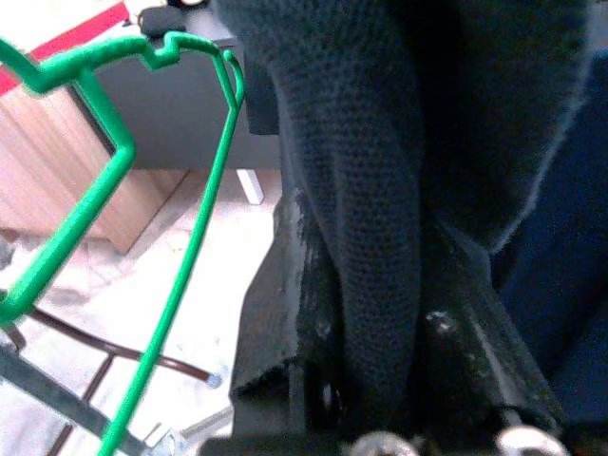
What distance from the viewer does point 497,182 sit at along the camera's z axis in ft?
0.23

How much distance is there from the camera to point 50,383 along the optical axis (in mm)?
350

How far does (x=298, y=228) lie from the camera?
0.222 feet

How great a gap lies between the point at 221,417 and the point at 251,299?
631mm

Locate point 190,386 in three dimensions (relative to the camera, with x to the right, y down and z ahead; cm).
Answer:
(-24.7, 35.4, 81.0)

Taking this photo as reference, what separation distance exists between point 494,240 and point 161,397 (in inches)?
34.97

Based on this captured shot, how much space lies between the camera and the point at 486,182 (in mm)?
70

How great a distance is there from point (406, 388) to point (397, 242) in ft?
0.07

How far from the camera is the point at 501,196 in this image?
7.0 cm

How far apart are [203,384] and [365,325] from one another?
2.801 ft

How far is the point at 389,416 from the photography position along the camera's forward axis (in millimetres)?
58

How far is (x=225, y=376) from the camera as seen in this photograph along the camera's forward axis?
809 millimetres

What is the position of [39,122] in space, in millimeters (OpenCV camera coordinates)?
(-686, -253, 972)

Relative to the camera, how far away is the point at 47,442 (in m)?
0.77

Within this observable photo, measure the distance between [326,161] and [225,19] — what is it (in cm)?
2.8

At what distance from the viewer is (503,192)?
0.227ft

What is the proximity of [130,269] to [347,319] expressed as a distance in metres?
1.16

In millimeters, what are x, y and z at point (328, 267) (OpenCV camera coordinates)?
(4, 7, 61)
